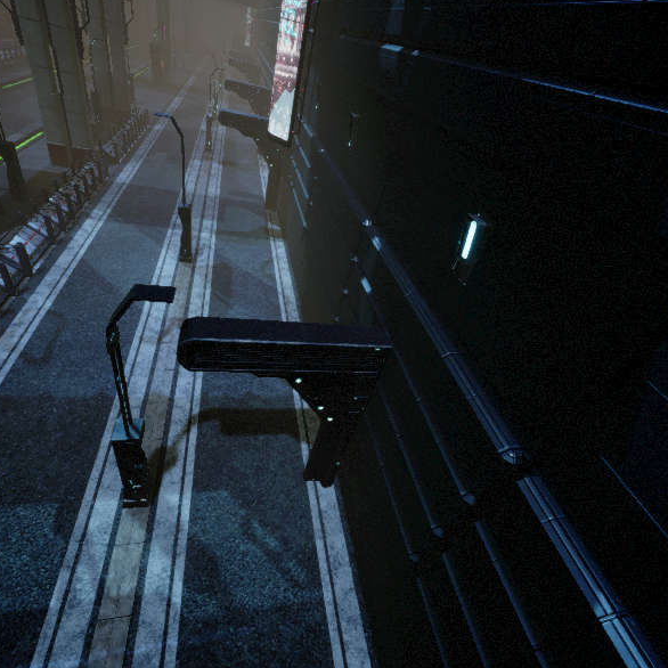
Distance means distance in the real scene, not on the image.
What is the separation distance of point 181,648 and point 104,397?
6.35m

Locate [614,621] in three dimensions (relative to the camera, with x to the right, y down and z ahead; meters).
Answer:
(2.20, 2.25, 2.89)

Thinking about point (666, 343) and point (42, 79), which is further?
point (42, 79)

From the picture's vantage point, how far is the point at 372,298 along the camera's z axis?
772cm

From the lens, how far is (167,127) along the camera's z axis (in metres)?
31.7

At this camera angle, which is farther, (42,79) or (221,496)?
(42,79)

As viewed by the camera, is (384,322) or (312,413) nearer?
(384,322)

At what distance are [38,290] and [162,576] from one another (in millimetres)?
10800

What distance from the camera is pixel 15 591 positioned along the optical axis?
6604mm

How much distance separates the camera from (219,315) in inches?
545

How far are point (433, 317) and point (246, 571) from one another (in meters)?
6.54

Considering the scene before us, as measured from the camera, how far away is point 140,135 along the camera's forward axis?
1100 inches

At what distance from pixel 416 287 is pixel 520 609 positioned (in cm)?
450

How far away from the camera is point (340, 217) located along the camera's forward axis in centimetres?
1000

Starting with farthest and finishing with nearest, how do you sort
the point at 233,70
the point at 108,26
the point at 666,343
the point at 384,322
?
the point at 233,70
the point at 108,26
the point at 384,322
the point at 666,343

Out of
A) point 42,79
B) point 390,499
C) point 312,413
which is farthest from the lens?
point 42,79

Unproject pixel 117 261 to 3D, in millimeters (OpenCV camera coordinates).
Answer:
(-8915, -2996, 14963)

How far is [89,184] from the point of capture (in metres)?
18.9

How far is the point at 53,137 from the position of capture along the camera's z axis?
19666 millimetres

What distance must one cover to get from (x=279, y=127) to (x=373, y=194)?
14.5 meters

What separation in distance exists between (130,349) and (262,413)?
479 centimetres

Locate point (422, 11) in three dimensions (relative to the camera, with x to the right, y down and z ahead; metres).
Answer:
(1.49, -5.44, 6.14)

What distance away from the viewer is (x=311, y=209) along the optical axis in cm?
1351
